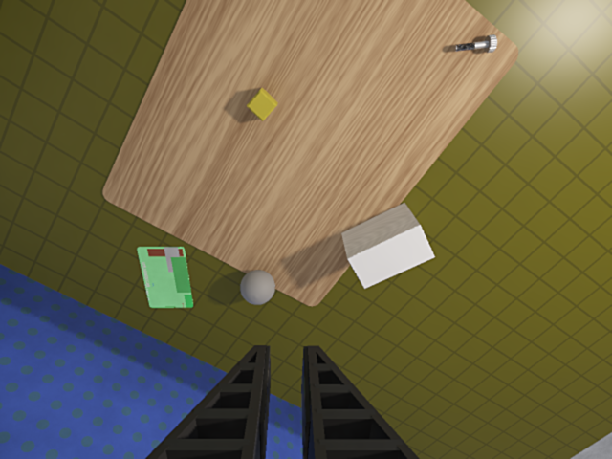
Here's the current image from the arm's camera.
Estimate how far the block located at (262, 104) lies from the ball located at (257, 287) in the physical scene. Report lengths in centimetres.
approx 19.1 centimetres
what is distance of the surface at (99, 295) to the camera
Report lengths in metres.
It's 0.456 metres away.
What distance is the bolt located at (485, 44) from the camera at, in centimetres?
Roughly 33.2 centimetres from the viewpoint.
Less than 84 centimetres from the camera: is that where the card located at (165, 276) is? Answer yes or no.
Yes
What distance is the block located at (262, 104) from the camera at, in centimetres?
It's 34.2 centimetres away.
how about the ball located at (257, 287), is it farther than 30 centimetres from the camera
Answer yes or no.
Yes
